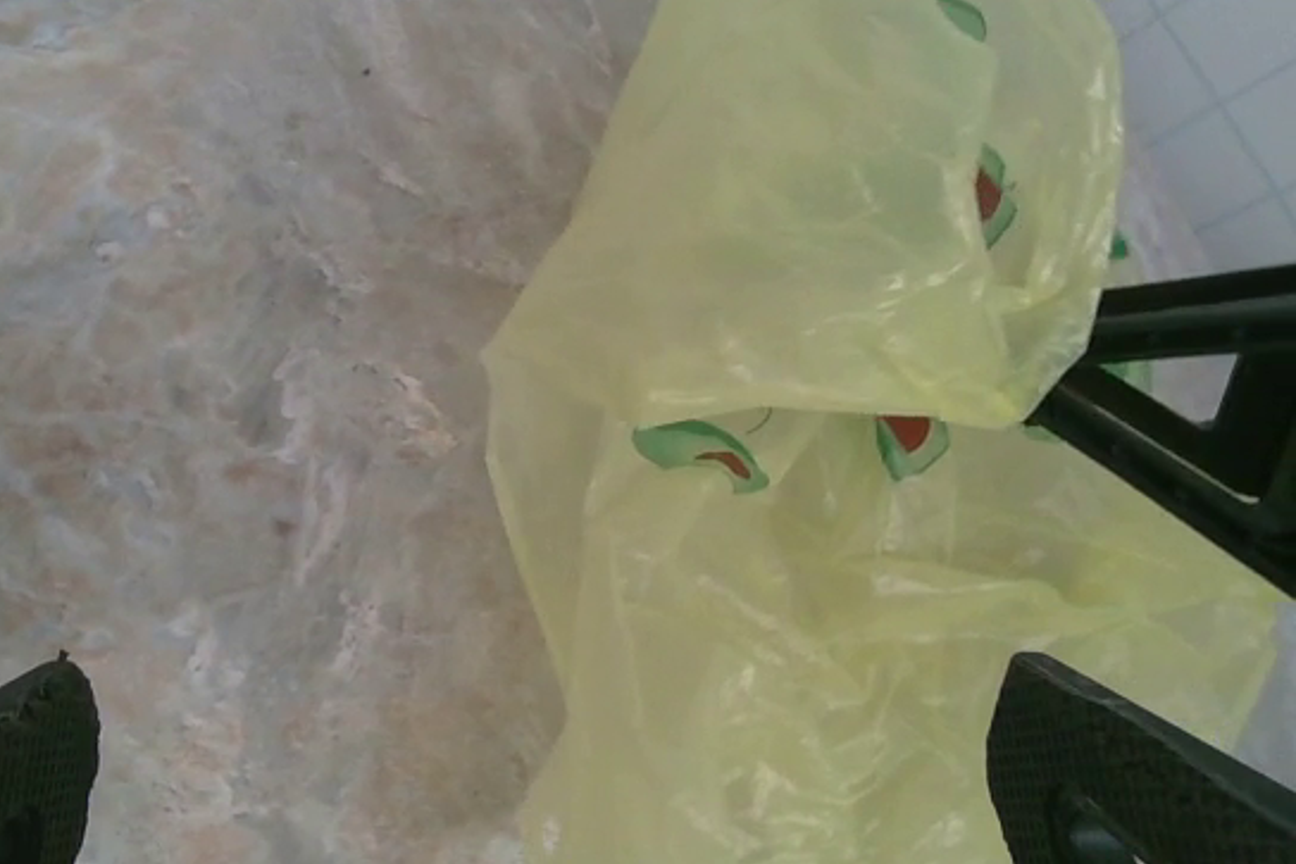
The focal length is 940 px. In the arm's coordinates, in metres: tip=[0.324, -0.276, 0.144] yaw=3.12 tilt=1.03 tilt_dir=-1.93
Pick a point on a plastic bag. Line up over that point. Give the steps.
Plastic bag: at (789, 527)
Going straight down, the gripper lands at: (238, 782)
Gap right in the image ~ 0.154 m
Gap up in the image ~ 0.076 m
Image right, in the arm's axes = (cos(yaw), sin(yaw)) = (cos(3.12), sin(3.12)) = (-1.000, 0.022)
Image up, in the arm's axes = (-sin(yaw), cos(yaw)) = (-0.022, -1.000)
Move = gap right * image right + gap up * image up = 0.154 * (-1.000, 0.022) + 0.076 * (-0.022, -1.000) = (-0.156, -0.073) m
New position = tip + move = (0.324, -0.276) + (-0.156, -0.073) = (0.168, -0.349) m
Length of the move = sqrt((-0.156)**2 + (-0.073)**2) = 0.172 m
Already lined up (within 0.02 m)? 0.172 >= 0.02, so no
